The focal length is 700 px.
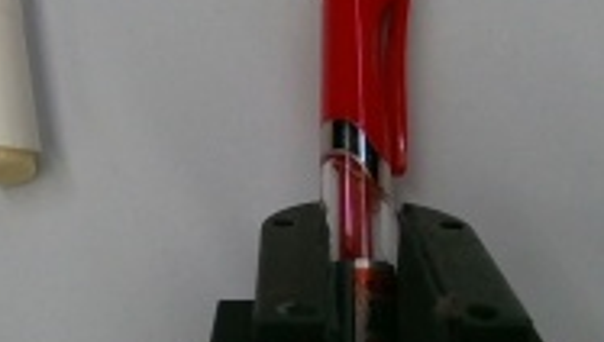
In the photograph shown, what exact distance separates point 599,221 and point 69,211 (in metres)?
0.092

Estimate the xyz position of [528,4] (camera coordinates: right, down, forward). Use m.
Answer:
(0.043, -0.032, 0.137)

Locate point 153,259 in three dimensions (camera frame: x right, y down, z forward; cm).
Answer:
(-2.5, 1.5, 11.8)

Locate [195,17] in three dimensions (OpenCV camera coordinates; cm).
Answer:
(-2.0, -2.9, 13.6)

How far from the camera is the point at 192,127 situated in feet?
0.418

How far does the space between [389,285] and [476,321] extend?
0.022 m

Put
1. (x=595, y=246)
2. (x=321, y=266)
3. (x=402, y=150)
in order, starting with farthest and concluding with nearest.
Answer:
(x=595, y=246), (x=402, y=150), (x=321, y=266)

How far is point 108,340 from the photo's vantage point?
0.372 ft

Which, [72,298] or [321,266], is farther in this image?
[72,298]

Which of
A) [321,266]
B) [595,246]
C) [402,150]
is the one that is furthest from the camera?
[595,246]

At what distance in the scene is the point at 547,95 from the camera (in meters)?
0.130

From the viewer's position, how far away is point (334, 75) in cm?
9.8

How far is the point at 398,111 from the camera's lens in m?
0.102

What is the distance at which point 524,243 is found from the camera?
0.120 m

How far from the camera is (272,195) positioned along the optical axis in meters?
0.123

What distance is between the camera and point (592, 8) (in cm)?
13.7

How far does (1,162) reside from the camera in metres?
0.118

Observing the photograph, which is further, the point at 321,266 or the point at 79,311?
the point at 79,311

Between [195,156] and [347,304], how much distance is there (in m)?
0.050

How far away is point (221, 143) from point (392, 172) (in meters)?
0.039

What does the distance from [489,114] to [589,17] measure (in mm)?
29

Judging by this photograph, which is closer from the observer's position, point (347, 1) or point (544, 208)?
point (347, 1)
